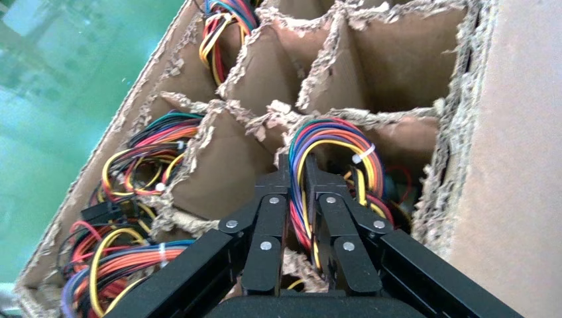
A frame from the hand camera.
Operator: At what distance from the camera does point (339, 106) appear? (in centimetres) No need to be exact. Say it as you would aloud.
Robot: Twenty-three centimetres
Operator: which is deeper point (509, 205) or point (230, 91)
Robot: Point (230, 91)
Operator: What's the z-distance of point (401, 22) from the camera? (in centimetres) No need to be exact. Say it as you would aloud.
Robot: Twenty centimetres
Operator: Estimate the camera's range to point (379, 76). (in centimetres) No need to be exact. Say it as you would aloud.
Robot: Twenty-five centimetres
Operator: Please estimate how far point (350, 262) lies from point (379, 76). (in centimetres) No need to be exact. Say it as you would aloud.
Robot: Twenty-one centimetres
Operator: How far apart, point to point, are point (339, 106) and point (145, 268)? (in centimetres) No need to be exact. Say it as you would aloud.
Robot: Eighteen centimetres
